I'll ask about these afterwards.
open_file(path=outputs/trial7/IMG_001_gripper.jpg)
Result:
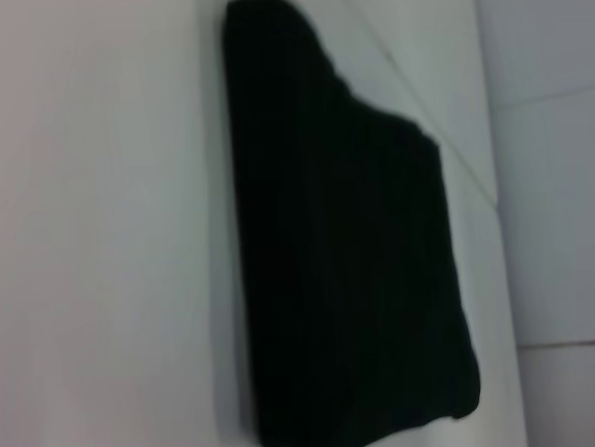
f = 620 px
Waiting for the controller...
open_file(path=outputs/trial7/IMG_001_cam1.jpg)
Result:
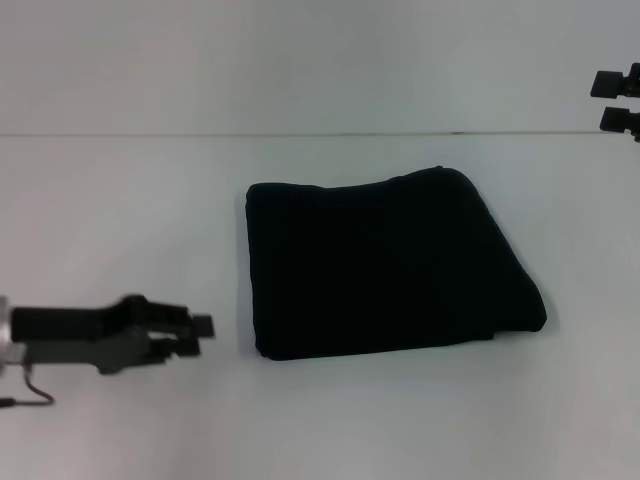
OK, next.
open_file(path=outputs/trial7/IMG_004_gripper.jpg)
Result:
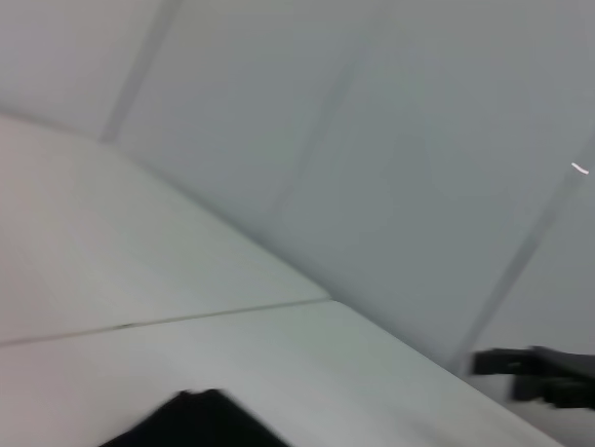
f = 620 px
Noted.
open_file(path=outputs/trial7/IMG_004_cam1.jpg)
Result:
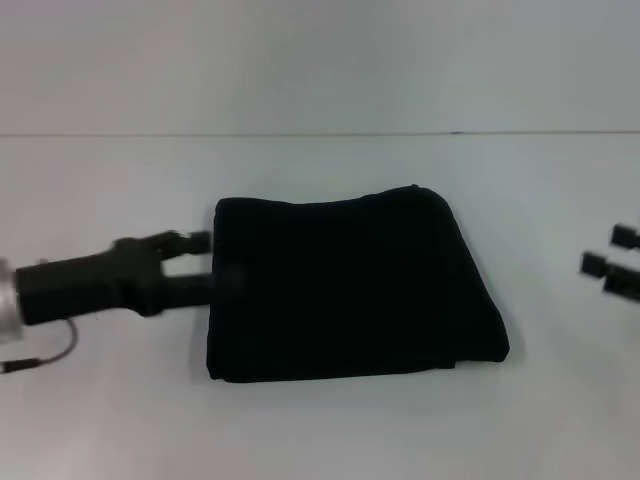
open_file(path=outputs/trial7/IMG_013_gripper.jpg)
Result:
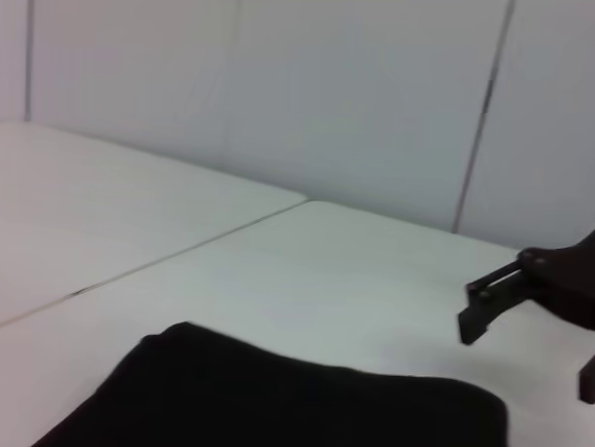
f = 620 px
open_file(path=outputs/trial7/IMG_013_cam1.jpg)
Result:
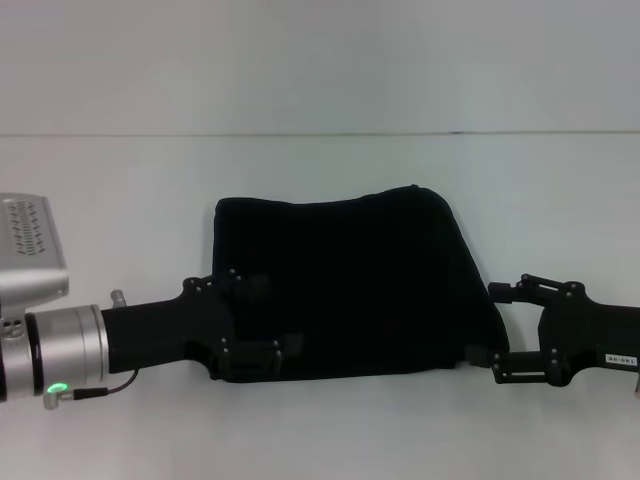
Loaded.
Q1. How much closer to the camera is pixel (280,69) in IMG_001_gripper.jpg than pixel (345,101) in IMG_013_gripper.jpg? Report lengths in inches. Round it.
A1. 21 in

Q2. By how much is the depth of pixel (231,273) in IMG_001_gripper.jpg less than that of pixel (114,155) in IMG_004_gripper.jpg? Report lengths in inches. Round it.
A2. 32 in

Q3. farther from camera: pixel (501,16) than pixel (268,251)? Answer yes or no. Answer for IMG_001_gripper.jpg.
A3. yes

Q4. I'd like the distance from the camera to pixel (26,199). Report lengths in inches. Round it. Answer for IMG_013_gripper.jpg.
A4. about 27 in

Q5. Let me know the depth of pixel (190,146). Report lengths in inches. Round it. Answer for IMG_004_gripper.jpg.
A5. about 43 in

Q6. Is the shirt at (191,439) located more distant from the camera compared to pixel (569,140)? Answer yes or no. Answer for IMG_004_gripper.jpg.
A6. no

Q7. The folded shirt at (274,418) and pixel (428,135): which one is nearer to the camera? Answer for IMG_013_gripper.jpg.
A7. the folded shirt at (274,418)

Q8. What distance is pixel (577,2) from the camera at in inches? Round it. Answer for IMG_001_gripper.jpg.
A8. about 37 in

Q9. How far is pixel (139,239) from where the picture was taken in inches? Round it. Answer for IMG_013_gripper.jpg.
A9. about 24 in

